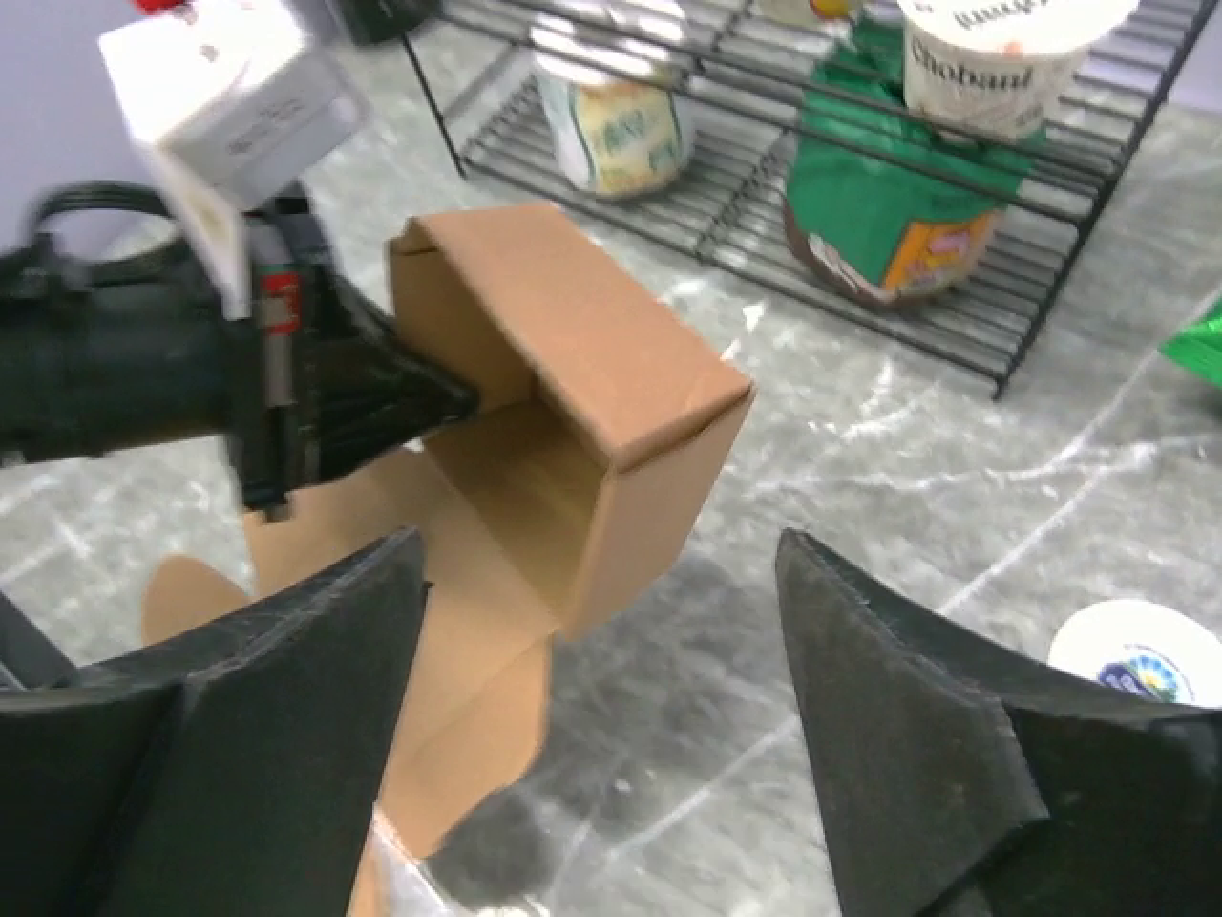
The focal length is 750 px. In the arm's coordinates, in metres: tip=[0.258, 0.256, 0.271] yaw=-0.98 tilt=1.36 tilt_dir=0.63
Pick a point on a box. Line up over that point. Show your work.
Box: pixel (554, 505)
Going straight down, the gripper lands at: (709, 727)
Error right in the picture ≈ -0.052 m
Error up in the picture ≈ 0.075 m
Picture right, in the arm's axes = (cos(yaw), sin(yaw)) = (cos(-0.98), sin(-0.98)) = (0.557, -0.830)
Picture up, in the arm's axes = (-sin(yaw), cos(yaw)) = (0.830, 0.557)
Move = error right · picture right + error up · picture up = -0.052 · (0.557, -0.830) + 0.075 · (0.830, 0.557) = (0.033, 0.085) m
New position = tip + move = (0.258, 0.256) + (0.033, 0.085) = (0.291, 0.341) m
Length of the move = √(0.033² + 0.085²) = 0.091 m
Already lined up (within 0.02 m)? 0.091 ≥ 0.02, so no
